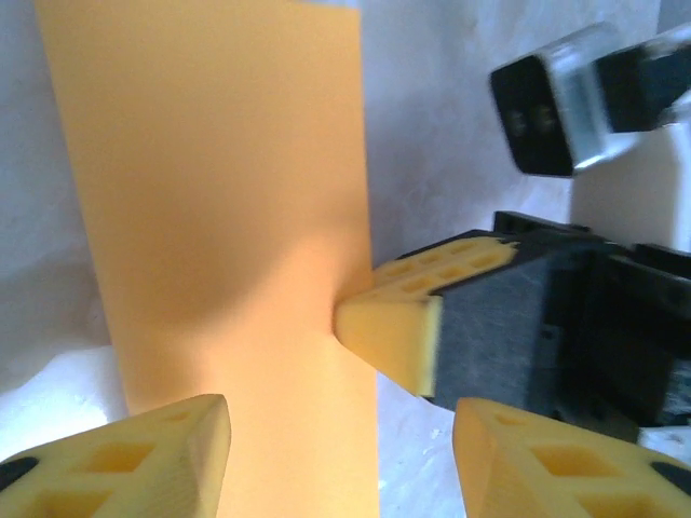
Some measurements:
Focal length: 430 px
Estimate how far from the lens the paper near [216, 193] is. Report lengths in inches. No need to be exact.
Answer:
It's roughly 5 in from the lens.
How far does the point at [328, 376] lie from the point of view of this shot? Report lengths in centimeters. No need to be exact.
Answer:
16 cm.
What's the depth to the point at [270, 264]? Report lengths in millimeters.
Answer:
The point at [270, 264] sits about 138 mm away.
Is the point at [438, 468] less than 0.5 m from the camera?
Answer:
yes
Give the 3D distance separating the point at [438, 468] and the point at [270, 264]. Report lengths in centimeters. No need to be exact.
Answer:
Around 19 cm, point to point.
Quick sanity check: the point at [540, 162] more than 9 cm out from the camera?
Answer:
yes
